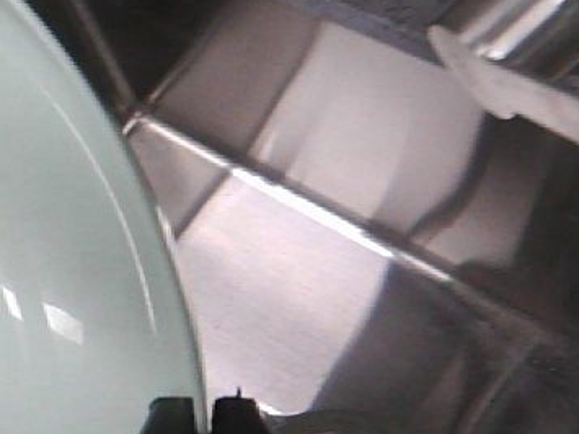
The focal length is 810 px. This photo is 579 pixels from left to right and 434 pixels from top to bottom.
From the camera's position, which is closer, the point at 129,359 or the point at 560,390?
the point at 129,359

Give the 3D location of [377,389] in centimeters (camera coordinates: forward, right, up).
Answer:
(48.3, 5.2, -10.2)

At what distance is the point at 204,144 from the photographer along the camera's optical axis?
0.567m

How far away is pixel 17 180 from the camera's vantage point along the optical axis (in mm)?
143

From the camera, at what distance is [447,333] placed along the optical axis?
1.596 ft

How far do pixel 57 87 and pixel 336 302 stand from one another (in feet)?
1.276

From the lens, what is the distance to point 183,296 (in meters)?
0.124

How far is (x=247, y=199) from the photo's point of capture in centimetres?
55.2

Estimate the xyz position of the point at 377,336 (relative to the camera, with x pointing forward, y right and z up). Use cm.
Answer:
(49.6, 5.3, -7.3)

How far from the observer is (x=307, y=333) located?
1.661 feet

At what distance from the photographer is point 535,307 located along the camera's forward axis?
46.0 centimetres

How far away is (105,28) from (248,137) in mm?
112

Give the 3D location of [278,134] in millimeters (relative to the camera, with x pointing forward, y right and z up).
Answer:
(488, -7, 49)

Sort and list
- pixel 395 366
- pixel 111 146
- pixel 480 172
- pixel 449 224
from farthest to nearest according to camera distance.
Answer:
pixel 395 366 → pixel 449 224 → pixel 480 172 → pixel 111 146

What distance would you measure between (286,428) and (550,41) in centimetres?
30.1

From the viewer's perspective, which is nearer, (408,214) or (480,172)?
(480,172)

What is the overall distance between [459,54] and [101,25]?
0.960ft

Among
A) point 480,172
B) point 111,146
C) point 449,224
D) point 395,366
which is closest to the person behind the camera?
point 111,146

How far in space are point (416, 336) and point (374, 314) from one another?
2.9 cm

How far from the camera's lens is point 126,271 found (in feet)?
0.457

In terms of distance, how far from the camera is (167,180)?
1.876 ft

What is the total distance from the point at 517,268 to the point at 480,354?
0.066 m

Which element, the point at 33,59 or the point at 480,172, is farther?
the point at 480,172
